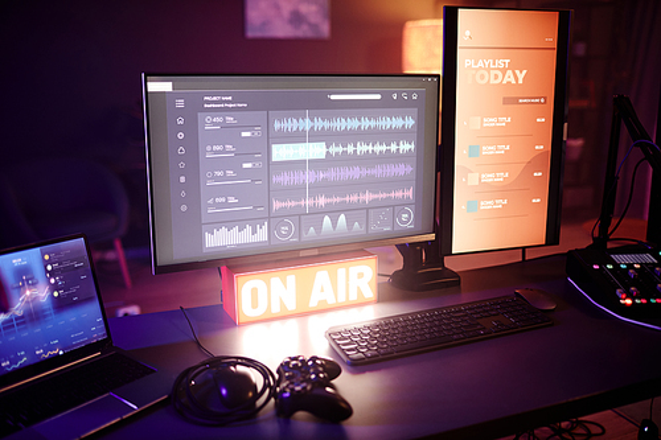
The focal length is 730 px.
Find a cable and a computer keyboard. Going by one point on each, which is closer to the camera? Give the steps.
Cable: pixel (210, 366), depth ≈ 118.4 cm
Computer keyboard: pixel (434, 328), depth ≈ 130.6 cm
Comparison: 118.4 < 130.6
Closer: cable
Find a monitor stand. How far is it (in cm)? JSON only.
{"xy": [423, 268], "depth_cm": 157.5}
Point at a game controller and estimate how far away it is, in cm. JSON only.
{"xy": [310, 389], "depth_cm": 107.8}
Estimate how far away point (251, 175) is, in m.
1.372
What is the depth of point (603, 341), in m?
1.284
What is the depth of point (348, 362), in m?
1.206
